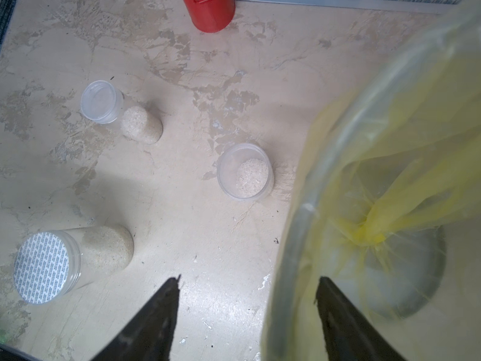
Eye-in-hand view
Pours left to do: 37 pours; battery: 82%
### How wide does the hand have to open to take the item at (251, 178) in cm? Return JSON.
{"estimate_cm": 3.7}

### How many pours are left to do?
There are 37 pours left to do.

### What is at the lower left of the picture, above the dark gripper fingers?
A clear jar with a patterned lid

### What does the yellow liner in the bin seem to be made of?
Thin plastic

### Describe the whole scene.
A camera looks down at a pale, scuffed surface with a few small clear containers on it, some holding whitish grains. A bin with a yellow bag inside takes up the right side, and part of a red object shows at the top. Two dark gripper fingers reach in from the bottom edge.

